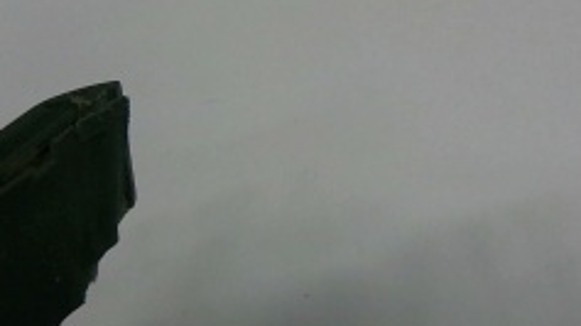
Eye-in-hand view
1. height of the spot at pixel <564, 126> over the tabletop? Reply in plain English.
Its height is 0.0 cm.
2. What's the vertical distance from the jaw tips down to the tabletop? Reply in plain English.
The tips are 6.3 cm up.
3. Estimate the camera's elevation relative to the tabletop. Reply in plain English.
It's 15.1 cm up.
